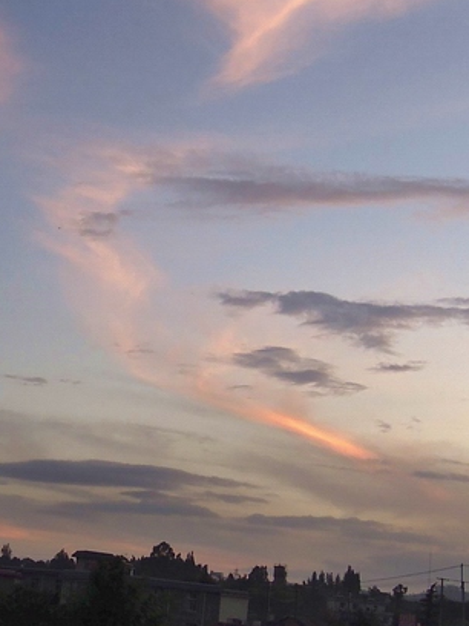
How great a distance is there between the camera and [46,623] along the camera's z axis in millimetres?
73655

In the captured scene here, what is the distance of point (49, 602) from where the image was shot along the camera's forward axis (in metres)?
76.9

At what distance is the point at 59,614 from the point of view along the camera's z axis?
73070mm

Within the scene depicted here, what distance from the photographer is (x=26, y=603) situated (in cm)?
7558
